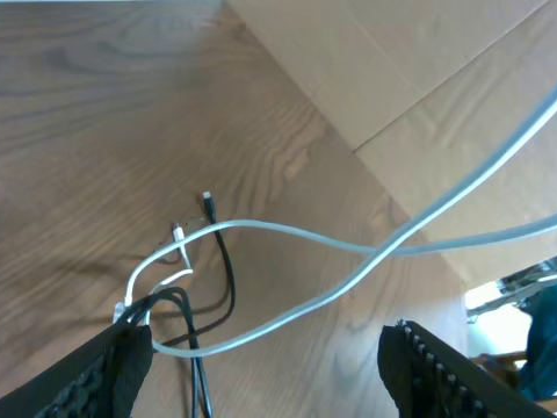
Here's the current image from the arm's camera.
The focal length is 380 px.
From the camera, how far is the surface at 374,79?
(A) 62.1 inches
(B) 28.6 inches

B

Where along the depth axis is the surface at 389,367, counting from the camera?
(A) 1.0 inches
(B) 1.6 inches
(C) 2.5 inches
(D) 4.0 inches

D

Which sits closer to the camera, the surface at 238,382 or the surface at 290,92, in this frame?
(A) the surface at 238,382
(B) the surface at 290,92

A

which is deeper the surface at 275,62 or the surface at 510,101
(A) the surface at 275,62
(B) the surface at 510,101

A

Report the point-to-point distance between the surface at 389,367 and the surface at 275,62.
(A) 64.5 inches
(B) 6.4 inches
(C) 13.8 inches
(D) 29.9 inches

D

Depth reading at the surface at 48,300?
(A) 6.1 inches
(B) 10.7 inches

B

